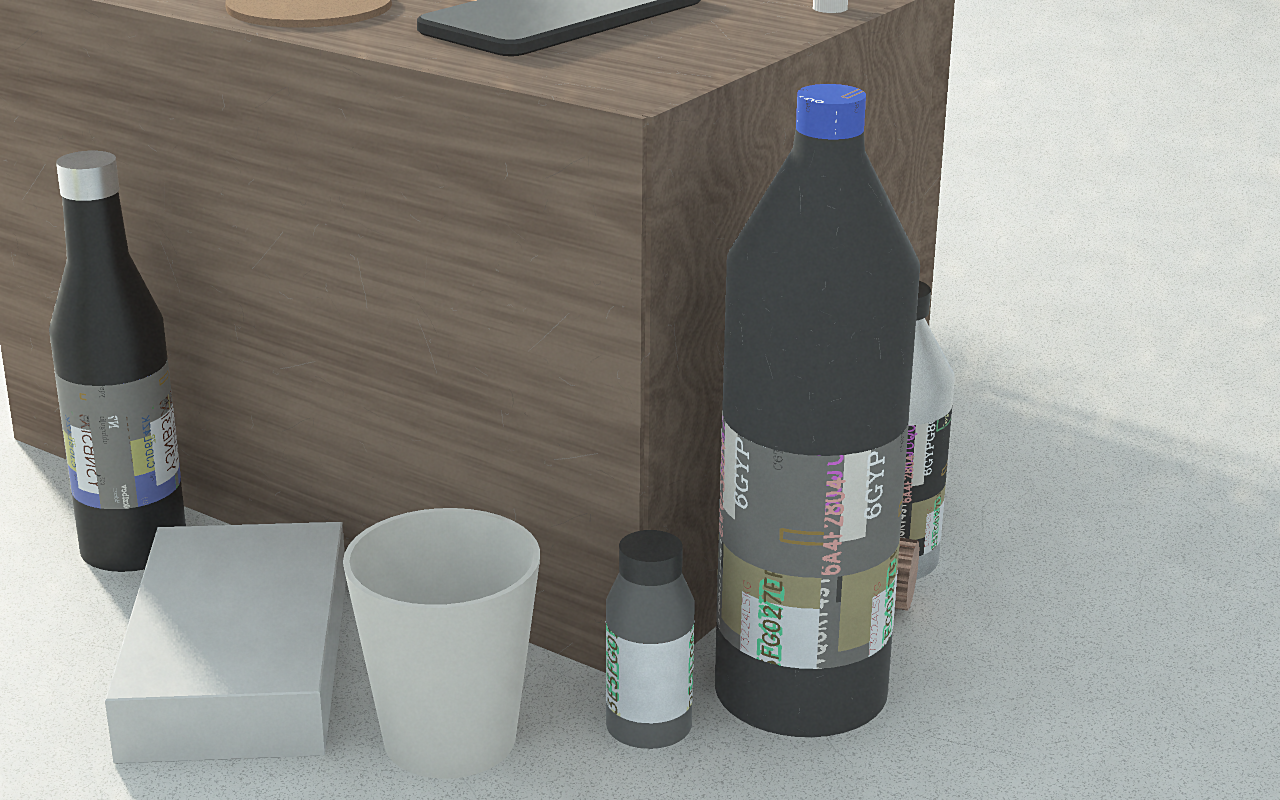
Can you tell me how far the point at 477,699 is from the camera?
891 millimetres

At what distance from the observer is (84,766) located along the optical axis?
92.0cm

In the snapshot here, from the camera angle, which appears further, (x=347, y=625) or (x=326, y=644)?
(x=347, y=625)

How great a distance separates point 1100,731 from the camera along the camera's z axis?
0.951 metres

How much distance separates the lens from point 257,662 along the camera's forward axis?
0.934 m

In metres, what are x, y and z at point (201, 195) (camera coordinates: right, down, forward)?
(-0.235, -0.110, 1.039)

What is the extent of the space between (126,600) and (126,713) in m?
0.154

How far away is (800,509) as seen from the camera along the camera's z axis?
890 millimetres

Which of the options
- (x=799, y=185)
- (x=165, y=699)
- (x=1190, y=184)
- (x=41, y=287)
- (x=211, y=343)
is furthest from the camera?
(x=1190, y=184)

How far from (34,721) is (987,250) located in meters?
0.859

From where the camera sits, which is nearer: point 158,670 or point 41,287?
point 158,670

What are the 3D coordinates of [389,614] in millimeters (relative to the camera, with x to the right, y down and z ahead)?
(-112, 96, 864)

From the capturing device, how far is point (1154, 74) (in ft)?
6.475

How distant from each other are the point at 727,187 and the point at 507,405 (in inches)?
6.11

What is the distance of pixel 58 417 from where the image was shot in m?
1.189

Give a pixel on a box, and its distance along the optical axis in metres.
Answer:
(230,645), 0.947 metres

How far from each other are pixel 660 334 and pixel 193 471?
0.358 meters

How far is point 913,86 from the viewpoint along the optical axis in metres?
1.068
